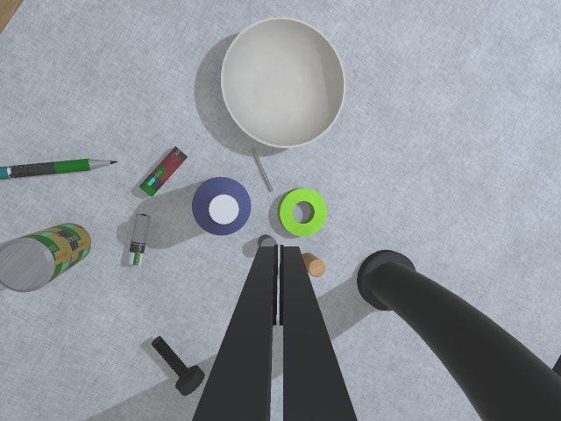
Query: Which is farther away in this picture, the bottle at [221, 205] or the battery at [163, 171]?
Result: The battery is the more distant one.
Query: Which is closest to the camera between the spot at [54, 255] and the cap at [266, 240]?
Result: It looks like the spot at [54, 255] is nearer.
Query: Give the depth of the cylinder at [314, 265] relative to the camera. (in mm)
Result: The cylinder at [314, 265] sits about 507 mm away.
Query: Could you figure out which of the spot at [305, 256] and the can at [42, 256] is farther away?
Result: The spot at [305, 256], it's more distant.
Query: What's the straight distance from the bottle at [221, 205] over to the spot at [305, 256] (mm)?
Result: approx 192 mm
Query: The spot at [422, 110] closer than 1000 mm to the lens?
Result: Yes
